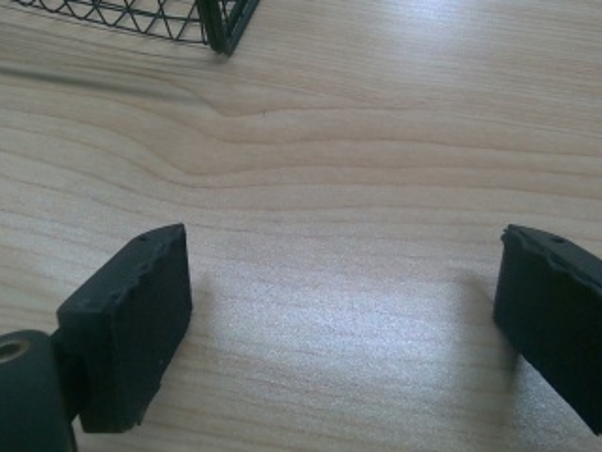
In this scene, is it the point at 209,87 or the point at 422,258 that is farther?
the point at 209,87

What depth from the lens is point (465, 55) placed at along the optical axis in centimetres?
15.2

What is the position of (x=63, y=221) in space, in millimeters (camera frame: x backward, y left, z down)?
(-120, 69, -1)

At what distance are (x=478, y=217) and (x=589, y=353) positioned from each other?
0.197ft

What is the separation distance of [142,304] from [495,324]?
0.087 metres

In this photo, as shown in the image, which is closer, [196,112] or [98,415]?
[98,415]

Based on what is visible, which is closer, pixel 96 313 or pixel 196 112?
pixel 96 313

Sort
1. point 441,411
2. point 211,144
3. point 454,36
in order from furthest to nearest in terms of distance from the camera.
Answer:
point 454,36, point 211,144, point 441,411

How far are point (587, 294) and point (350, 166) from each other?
0.077 meters

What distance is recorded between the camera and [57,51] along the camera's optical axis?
0.156m

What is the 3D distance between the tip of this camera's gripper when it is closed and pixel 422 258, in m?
0.024

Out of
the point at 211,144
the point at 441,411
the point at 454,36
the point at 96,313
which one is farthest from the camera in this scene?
the point at 454,36

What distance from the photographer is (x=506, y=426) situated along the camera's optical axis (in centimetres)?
9.6

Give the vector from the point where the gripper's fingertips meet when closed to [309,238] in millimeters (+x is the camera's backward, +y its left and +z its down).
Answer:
(-6, 8, -3)

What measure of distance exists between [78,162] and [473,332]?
128 millimetres

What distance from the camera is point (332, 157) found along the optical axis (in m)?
0.131

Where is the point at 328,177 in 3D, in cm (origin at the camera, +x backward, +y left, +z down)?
(-12.7, -0.9, -1.5)

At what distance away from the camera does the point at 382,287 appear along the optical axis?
0.111 metres

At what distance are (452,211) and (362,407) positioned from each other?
0.202ft

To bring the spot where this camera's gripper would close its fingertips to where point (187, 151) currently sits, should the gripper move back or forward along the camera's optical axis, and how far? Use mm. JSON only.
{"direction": "forward", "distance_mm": 20}

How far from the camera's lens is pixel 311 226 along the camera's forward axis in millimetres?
119

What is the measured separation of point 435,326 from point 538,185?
0.191ft

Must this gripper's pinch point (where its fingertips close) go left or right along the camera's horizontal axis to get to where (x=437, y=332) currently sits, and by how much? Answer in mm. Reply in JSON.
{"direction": "right", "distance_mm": 25}

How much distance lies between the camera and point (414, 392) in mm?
99

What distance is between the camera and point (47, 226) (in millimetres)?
119

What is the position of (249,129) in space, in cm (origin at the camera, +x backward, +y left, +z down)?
(-13.7, 1.7, -3.2)

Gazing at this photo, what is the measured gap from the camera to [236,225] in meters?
0.120
